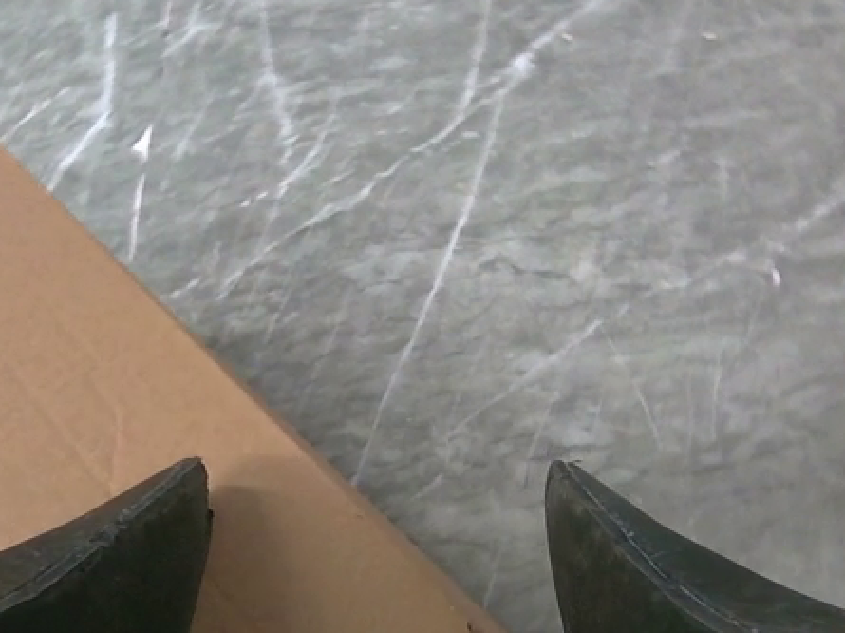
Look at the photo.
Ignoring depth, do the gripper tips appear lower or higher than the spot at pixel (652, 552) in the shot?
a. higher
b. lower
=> a. higher
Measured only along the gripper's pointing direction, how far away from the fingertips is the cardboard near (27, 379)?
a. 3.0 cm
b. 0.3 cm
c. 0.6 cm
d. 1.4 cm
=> a. 3.0 cm
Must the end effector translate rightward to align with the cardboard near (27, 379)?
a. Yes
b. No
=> b. No
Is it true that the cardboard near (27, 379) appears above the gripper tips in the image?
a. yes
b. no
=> a. yes
